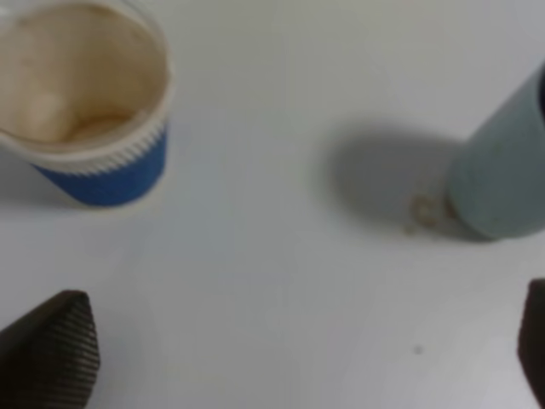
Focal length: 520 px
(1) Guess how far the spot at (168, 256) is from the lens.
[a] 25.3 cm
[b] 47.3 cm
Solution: a
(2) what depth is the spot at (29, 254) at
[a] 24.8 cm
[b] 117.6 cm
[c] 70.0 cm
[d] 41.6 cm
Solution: a
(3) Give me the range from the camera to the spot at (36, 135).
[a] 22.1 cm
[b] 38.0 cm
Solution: a
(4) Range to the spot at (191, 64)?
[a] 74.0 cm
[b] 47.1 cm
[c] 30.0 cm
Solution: c
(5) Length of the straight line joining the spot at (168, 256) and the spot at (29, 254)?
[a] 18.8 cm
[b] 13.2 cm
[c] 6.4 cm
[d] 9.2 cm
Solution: c
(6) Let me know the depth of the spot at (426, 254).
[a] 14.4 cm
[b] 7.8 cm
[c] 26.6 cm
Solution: c
